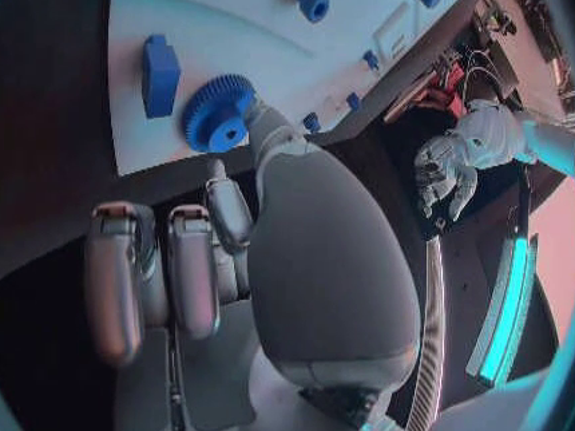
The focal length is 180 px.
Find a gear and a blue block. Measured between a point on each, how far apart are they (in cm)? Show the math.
Gear: pixel (218, 111), depth ≈ 11.5 cm
Blue block: pixel (161, 74), depth ≈ 5.7 cm
Gap in the image plane ≈ 1.1 cm
Depth gap = 11.5 − 5.7 = 5.8 cm
Straight-line distance = √(gap in the image plane² + depth gap²) = √(1.1² + 5.8²) = 5.9 cm
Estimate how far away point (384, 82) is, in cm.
31.8
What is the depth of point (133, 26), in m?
0.05
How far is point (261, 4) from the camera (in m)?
0.07
